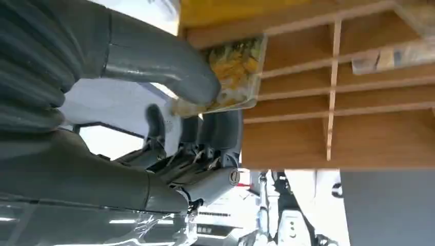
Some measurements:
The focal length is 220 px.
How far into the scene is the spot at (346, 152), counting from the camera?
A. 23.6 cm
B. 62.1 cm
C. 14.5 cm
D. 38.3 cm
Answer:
A
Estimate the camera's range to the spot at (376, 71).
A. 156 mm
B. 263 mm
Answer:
A
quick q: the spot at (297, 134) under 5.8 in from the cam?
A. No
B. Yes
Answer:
A
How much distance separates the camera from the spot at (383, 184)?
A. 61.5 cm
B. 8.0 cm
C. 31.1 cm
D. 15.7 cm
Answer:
C
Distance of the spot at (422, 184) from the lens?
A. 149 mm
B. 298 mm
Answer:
B
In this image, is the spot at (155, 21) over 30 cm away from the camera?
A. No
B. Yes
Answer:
A
